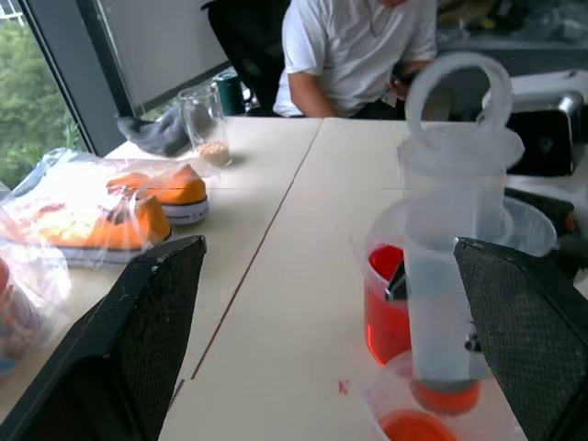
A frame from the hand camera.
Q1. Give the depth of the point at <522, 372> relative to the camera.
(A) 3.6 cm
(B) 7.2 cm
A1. B

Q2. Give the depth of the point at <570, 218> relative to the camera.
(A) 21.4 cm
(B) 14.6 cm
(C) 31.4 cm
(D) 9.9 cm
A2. B

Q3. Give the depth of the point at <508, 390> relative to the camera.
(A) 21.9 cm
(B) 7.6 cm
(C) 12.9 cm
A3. B

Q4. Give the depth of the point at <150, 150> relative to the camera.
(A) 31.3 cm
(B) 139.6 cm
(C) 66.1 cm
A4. C

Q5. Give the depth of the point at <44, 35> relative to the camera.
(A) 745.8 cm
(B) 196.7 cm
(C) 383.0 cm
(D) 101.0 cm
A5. D

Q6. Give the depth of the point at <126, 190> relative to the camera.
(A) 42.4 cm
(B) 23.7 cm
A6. A

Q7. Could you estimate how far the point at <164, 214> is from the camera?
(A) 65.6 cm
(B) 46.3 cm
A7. B

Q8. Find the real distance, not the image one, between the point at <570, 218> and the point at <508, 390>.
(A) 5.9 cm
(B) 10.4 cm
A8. B

